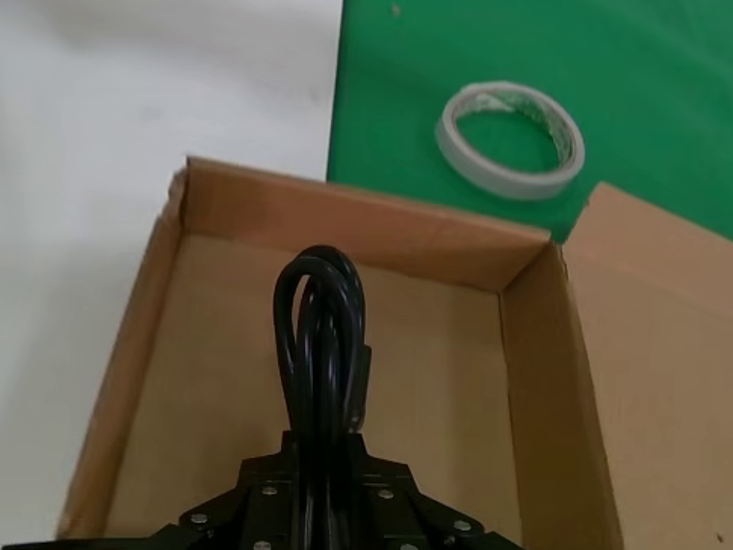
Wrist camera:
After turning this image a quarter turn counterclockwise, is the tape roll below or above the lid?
below

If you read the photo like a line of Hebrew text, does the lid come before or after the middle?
before

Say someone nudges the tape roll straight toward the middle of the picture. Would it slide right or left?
left

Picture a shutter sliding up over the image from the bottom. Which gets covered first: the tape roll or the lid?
the lid

